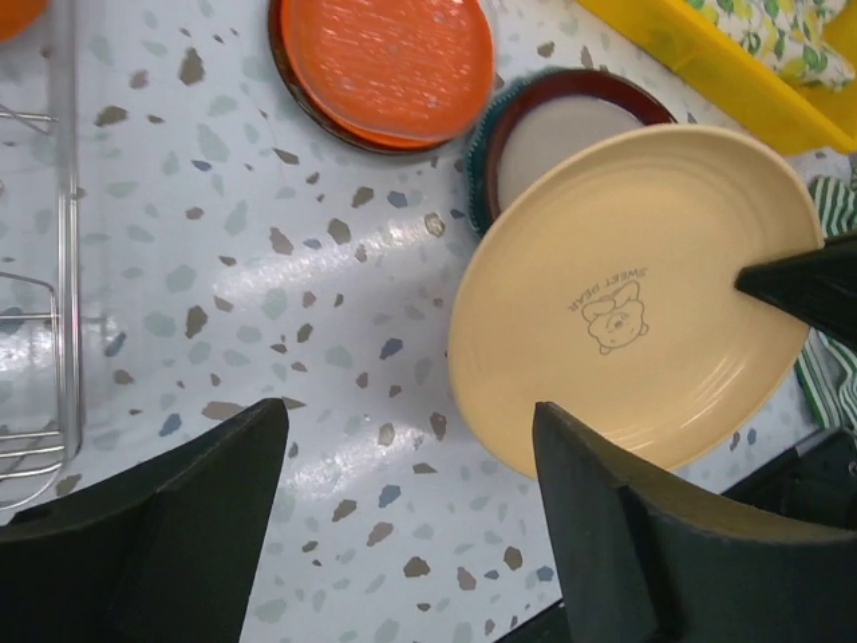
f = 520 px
Since the rack at pixel column 34, row 454 won't move, the orange plate at pixel column 370, row 66 must go to the left in the image to meet it.
In image terms, the vertical direction the rack at pixel column 34, row 454 must move to reach the orange plate at pixel column 370, row 66 is up.
